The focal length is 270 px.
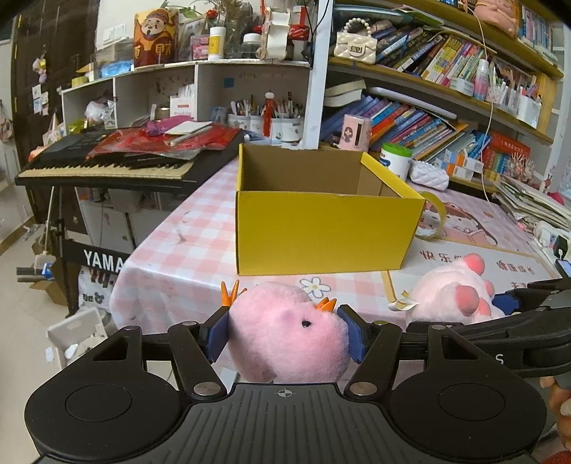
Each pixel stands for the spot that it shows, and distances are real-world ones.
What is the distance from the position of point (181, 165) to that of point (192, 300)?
1.337 feet

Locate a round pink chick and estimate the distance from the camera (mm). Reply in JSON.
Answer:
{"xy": [287, 342], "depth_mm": 112}

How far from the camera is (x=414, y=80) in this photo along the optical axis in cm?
60.7

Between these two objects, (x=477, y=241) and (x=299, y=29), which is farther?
(x=299, y=29)

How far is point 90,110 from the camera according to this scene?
0.87 metres

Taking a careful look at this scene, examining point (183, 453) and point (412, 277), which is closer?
point (183, 453)

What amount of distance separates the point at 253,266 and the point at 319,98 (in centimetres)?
58.5

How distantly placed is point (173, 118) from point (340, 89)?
0.56 meters

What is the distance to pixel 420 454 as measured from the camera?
3.5cm

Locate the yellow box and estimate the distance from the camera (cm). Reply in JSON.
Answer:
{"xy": [321, 232], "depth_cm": 31.0}

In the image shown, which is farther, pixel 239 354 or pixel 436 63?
pixel 436 63

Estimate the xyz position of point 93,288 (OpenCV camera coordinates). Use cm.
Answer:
(-91.1, 19.5, 100.5)

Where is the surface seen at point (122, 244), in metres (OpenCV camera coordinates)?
(-0.824, -0.011, 1.156)

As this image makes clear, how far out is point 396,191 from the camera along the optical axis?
0.37m

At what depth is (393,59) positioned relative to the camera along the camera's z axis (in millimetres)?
625

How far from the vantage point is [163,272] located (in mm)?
322

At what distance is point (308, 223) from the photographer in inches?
11.82

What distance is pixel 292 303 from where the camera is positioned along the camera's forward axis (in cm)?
12.7

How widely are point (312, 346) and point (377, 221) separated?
23.6 centimetres
